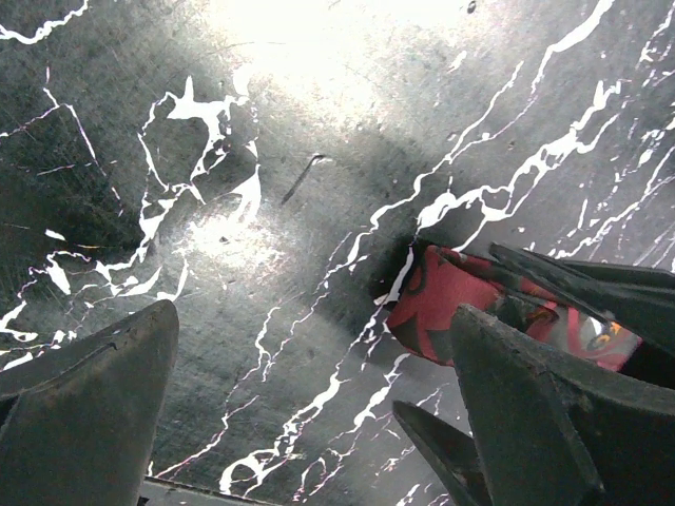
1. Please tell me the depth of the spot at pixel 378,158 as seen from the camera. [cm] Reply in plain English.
The spot at pixel 378,158 lies at roughly 18.5 cm from the camera.
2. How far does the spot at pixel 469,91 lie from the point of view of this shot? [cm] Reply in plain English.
From the viewpoint of this photo, the spot at pixel 469,91 is 18.8 cm away.
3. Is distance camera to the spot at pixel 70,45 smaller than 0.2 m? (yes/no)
Yes.
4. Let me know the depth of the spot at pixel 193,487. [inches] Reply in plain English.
The distance between the lens and the spot at pixel 193,487 is 9.1 in.
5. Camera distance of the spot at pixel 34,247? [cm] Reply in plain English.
From where the picture was taken, the spot at pixel 34,247 is about 14.8 cm away.
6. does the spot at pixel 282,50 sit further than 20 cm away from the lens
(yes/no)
No.
